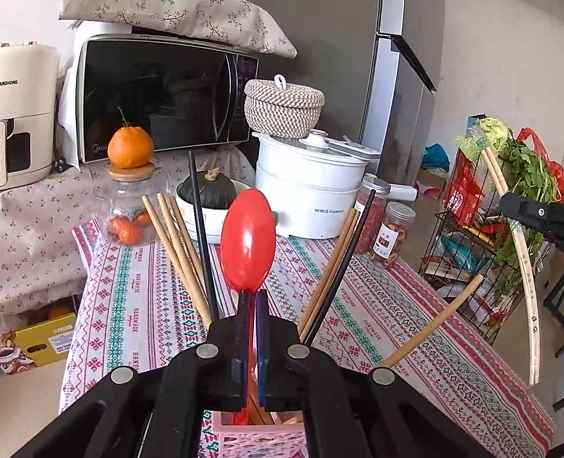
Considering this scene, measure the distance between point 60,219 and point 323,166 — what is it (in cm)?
53.9

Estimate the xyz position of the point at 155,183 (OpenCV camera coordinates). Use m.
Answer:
(-0.221, -0.082, 0.439)

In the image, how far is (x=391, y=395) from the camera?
59 mm

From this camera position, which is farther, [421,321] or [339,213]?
[339,213]

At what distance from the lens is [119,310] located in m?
0.292

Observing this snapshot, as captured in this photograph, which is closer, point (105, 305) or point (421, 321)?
point (105, 305)

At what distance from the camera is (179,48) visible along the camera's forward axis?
45.2 cm

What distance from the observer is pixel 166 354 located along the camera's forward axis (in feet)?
0.854

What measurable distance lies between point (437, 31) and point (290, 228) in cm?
122.0

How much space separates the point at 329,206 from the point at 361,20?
569 mm

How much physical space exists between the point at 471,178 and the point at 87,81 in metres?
0.800

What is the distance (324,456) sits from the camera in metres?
0.041

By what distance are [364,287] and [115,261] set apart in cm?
41.5

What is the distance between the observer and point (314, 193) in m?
0.484

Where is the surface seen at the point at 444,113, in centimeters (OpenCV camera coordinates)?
(172.7, -118.8, 227.8)

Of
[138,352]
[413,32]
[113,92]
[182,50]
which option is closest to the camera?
[138,352]

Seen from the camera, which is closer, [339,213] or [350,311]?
[350,311]

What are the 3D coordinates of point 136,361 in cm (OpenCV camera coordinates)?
(-15.5, 14.6, 24.0)

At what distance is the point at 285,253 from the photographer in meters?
0.494

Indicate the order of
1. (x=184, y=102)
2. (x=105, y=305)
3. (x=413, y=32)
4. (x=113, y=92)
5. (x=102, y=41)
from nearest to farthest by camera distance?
(x=105, y=305)
(x=102, y=41)
(x=113, y=92)
(x=184, y=102)
(x=413, y=32)

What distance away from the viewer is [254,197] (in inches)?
5.33

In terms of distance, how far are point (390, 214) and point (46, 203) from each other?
2.213 ft

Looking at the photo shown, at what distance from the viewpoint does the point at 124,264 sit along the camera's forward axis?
1.217ft
